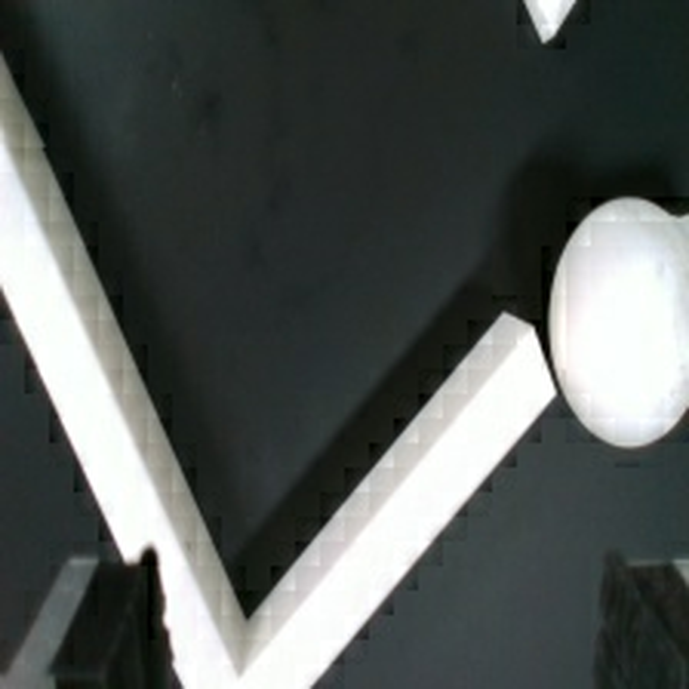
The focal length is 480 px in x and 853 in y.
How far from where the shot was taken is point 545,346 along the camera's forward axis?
24.1cm

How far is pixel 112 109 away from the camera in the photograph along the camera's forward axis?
21.0 cm

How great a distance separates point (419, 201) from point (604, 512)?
0.439 feet

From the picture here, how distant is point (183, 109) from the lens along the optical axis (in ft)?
0.701

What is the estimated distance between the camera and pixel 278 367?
22.8 centimetres

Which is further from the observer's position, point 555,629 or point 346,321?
point 555,629

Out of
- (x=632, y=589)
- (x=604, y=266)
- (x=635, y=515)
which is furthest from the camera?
(x=635, y=515)

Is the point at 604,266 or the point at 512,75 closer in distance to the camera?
the point at 604,266

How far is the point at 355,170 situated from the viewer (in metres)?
0.224

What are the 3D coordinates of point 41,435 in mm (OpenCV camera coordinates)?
(-138, 24, 218)

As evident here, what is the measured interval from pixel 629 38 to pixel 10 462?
1.010 feet

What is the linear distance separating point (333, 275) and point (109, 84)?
0.351 feet

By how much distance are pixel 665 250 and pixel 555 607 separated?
119 millimetres

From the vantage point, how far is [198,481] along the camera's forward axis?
0.228 meters

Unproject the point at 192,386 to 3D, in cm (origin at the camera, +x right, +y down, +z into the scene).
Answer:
(-7.2, 1.2, 22.4)

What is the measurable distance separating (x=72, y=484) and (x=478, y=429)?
0.183 metres

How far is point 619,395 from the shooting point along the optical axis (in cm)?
19.4

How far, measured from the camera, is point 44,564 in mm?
223

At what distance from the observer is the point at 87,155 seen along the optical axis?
0.692ft

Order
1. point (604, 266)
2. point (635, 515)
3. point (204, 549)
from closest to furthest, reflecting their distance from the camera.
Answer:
1. point (604, 266)
2. point (204, 549)
3. point (635, 515)

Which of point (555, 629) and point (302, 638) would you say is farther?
point (555, 629)

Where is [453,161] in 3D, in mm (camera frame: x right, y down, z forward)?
(49, -47, 229)

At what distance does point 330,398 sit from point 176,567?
0.258 feet
